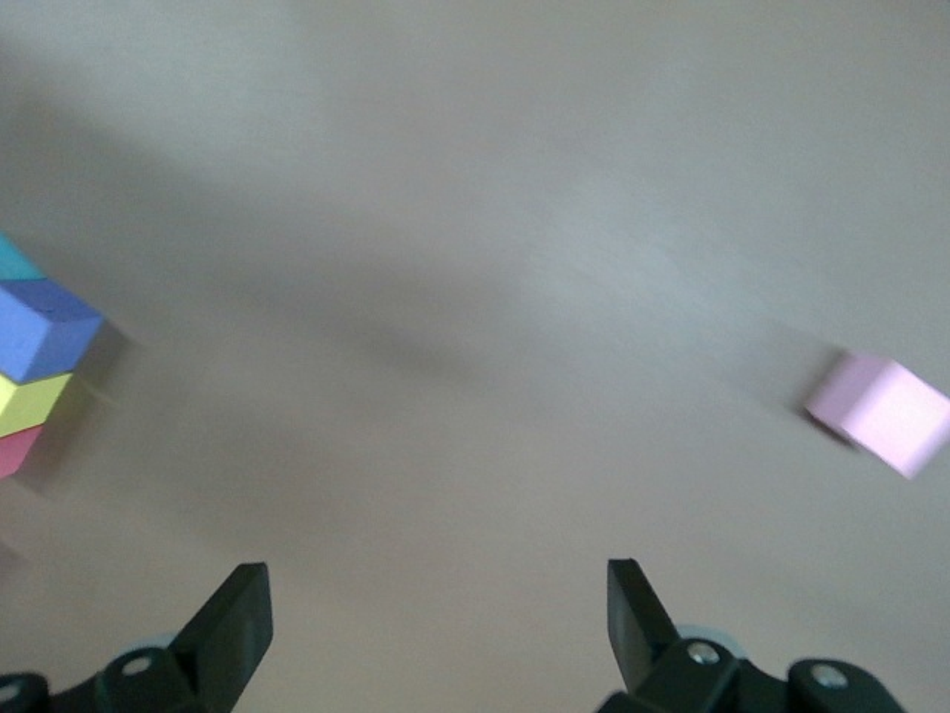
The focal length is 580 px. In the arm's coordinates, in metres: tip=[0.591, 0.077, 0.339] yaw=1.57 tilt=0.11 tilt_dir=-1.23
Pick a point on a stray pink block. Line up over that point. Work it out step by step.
Stray pink block: at (872, 401)
Where the gripper would land: (502, 367)
Gap right in the image ≈ 0.281 m
Gap up in the image ≈ -0.018 m
Image right, in the arm's axes = (cos(yaw), sin(yaw)) = (cos(1.57), sin(1.57)) = (0.001, 1.000)
Image up, in the arm's axes = (-sin(yaw), cos(yaw)) = (-1.000, 0.001)
Move = gap right · image right + gap up · image up = 0.281 · (0.001, 1.000) + (-0.018) · (-1.000, 0.001) = (0.018, 0.281) m
New position = tip + move = (0.591, 0.077) + (0.018, 0.281) = (0.609, 0.358) m
Length of the move = √(0.018² + 0.281²) = 0.282 m
Lined up before the move (within 0.02 m)? 0.282 ≥ 0.02, so no
